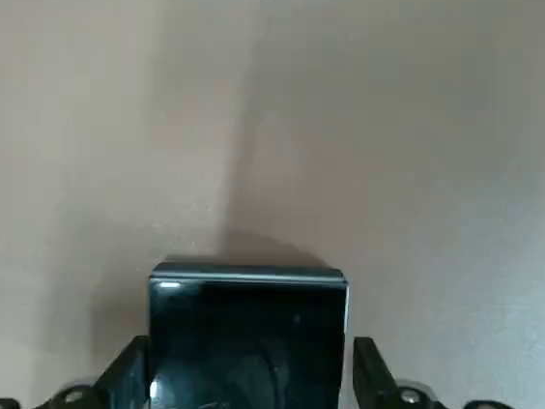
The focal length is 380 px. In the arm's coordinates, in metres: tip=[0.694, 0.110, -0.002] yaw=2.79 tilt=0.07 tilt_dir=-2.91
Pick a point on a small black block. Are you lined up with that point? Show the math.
Small black block: pixel (245, 360)
Going straight down, the gripper lands at: (257, 345)
Gap right in the picture ≈ -0.004 m
Gap up in the picture ≈ 0.003 m
Picture right, in the arm's axes = (cos(yaw), sin(yaw)) = (cos(2.79), sin(2.79)) = (-0.939, 0.344)
Picture up, in the arm's axes = (-sin(yaw), cos(yaw)) = (-0.344, -0.939)
Move = gap right × picture right + gap up × picture up = -0.004 × (-0.939, 0.344) + 0.003 × (-0.344, -0.939) = (0.003, -0.004) m
Goal = tip + move = (0.694, 0.110) + (0.003, -0.004) = (0.697, 0.106) m
Length of the move = √(0.003² + (-0.004)²) = 0.005 m
Lined up (within 0.02 m)? 0.005 < 0.02, so yes
